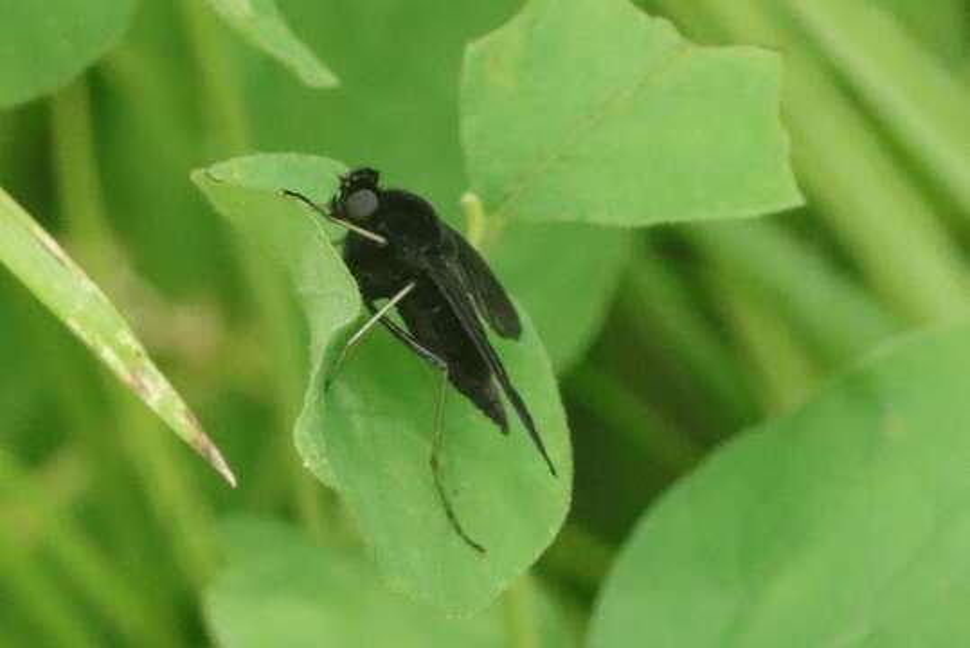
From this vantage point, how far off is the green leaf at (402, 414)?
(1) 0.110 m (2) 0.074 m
2
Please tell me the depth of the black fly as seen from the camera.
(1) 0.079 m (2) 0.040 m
1
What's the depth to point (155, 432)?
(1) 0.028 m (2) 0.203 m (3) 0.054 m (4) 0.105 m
4
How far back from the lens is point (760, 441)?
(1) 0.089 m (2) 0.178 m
1
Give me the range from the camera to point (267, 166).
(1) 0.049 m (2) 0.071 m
2
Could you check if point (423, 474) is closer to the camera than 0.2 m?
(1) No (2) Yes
2
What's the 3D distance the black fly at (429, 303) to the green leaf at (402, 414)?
0.006 m
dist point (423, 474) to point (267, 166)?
0.010 m
